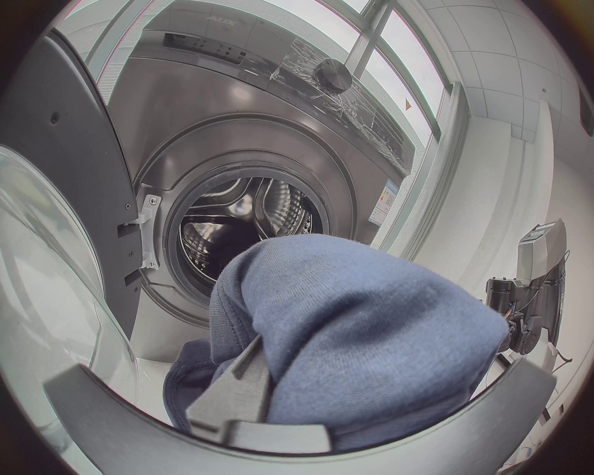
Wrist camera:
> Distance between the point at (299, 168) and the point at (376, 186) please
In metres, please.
0.186 metres
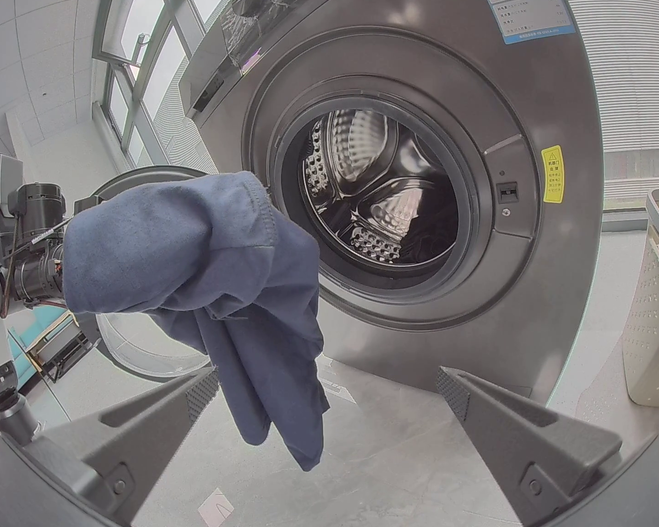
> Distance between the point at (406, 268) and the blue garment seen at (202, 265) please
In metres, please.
0.364 metres
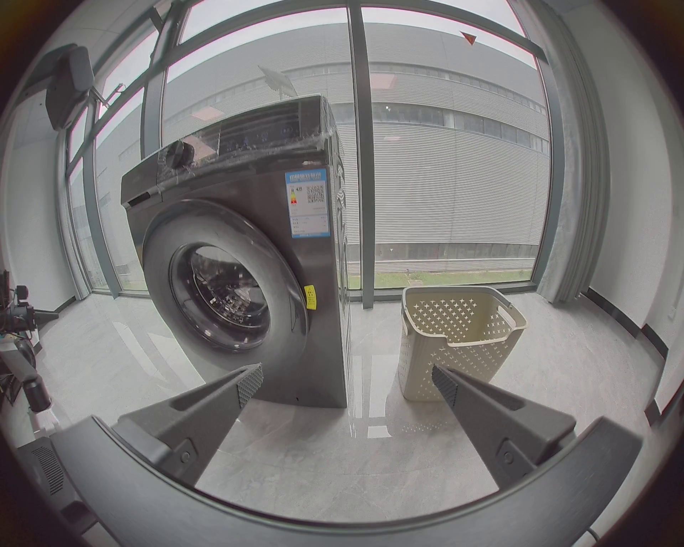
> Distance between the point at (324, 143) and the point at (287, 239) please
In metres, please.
0.168 metres
